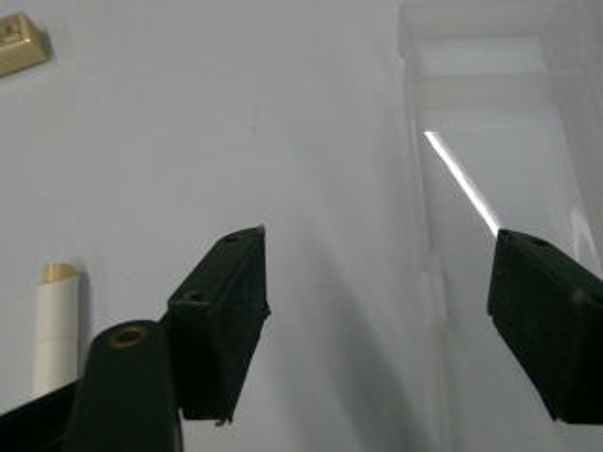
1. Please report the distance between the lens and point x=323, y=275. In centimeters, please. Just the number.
15.6
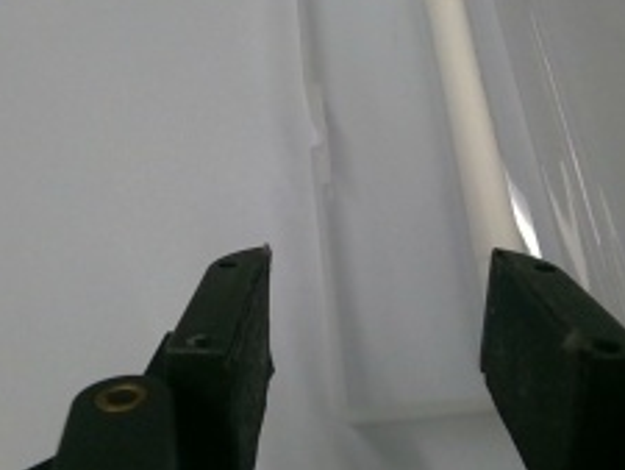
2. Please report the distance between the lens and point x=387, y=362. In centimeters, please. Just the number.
16.2
